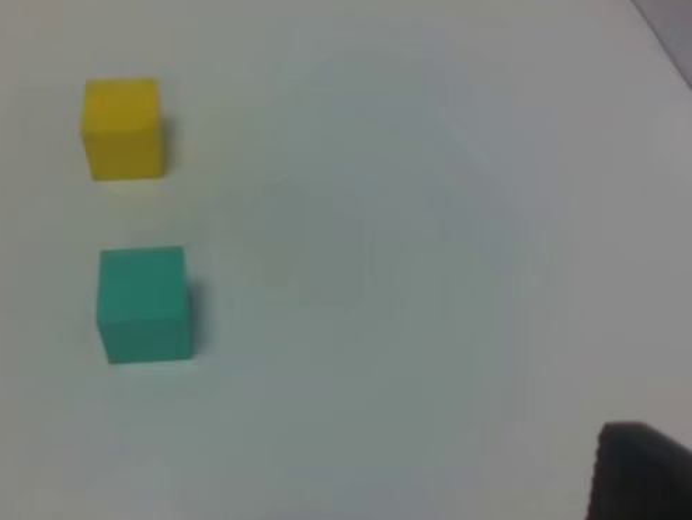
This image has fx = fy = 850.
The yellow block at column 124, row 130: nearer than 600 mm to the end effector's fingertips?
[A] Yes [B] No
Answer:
[A] Yes
